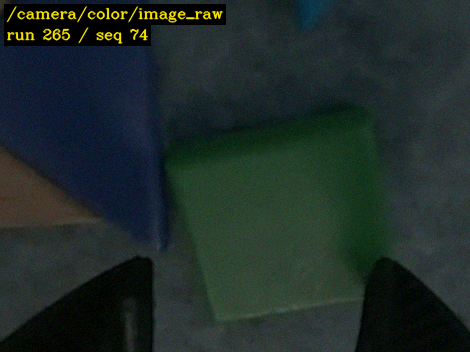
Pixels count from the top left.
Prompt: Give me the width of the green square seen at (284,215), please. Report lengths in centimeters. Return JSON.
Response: {"estimate_cm": 3.4}

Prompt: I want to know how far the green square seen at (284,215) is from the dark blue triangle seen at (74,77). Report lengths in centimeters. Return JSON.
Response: {"estimate_cm": 4.2}

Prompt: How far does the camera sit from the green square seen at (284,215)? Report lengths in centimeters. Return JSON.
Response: {"estimate_cm": 12.1}

